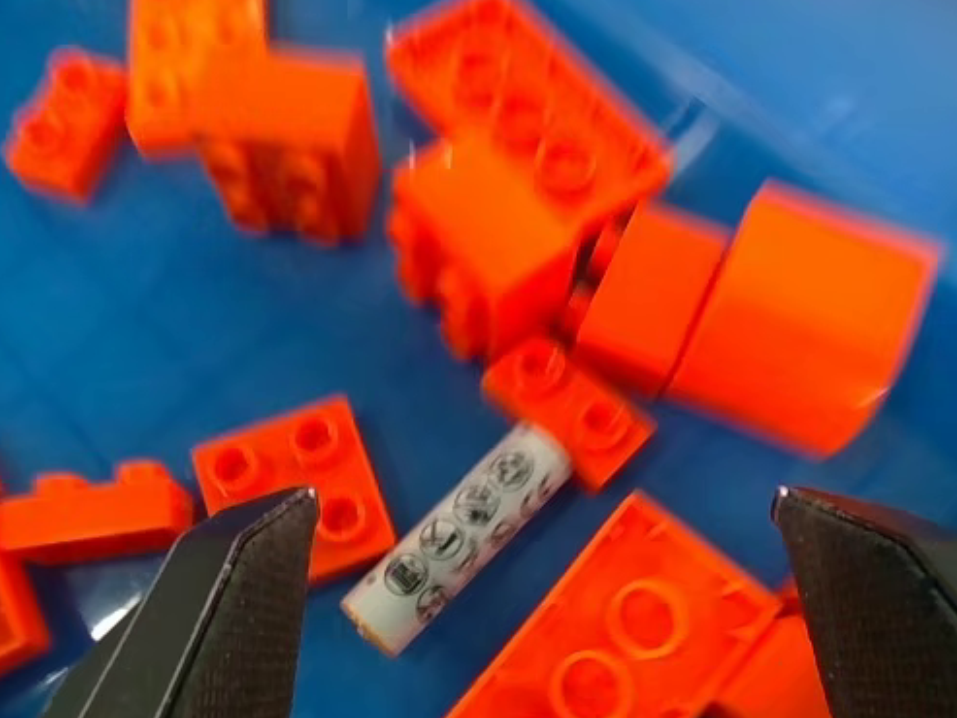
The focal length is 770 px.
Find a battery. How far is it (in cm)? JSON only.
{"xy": [433, 563], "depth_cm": 12.8}
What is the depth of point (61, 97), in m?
0.166
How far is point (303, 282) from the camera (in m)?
0.158
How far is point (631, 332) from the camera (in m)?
0.136
